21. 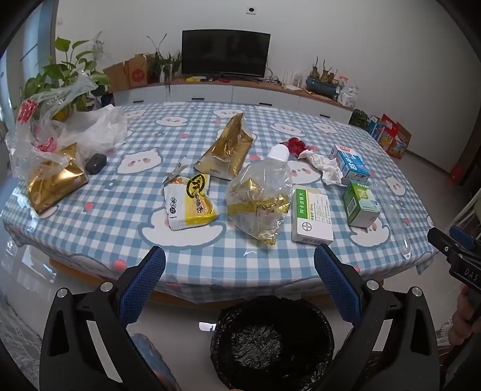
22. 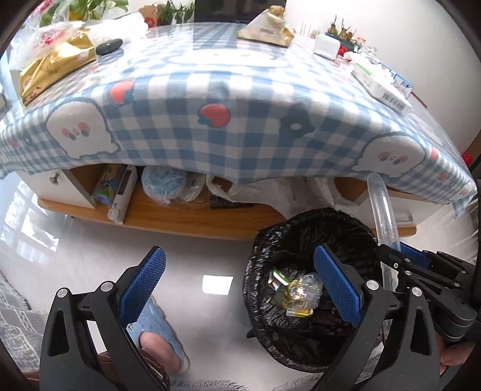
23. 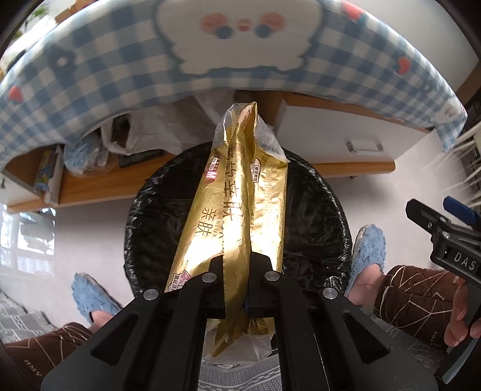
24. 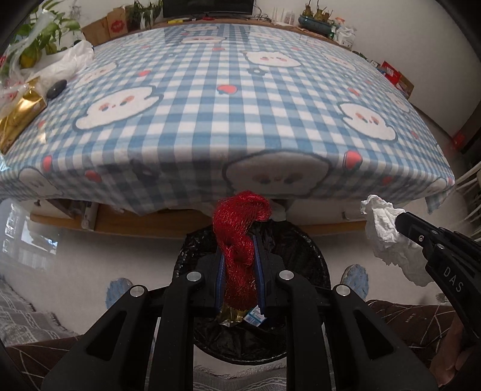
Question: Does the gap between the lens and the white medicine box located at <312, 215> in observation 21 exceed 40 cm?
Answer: No.

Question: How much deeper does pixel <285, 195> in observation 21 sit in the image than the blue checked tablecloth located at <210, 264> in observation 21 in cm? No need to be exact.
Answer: 4

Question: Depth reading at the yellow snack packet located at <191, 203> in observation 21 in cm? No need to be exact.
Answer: 28

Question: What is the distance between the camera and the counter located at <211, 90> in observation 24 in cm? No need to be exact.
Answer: 18

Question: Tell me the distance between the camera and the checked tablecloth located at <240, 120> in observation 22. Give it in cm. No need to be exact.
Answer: 13

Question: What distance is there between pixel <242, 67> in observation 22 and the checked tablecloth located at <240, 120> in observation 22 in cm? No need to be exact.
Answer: 5

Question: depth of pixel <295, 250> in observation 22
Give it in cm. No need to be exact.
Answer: 38

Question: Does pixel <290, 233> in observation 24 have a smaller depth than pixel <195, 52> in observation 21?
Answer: Yes.

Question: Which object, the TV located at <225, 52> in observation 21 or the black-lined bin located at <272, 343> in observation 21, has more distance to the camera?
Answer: TV

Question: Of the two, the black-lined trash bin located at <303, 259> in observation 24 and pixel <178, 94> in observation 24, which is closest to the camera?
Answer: pixel <178, 94> in observation 24

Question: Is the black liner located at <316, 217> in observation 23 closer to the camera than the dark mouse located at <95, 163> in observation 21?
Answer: Yes.

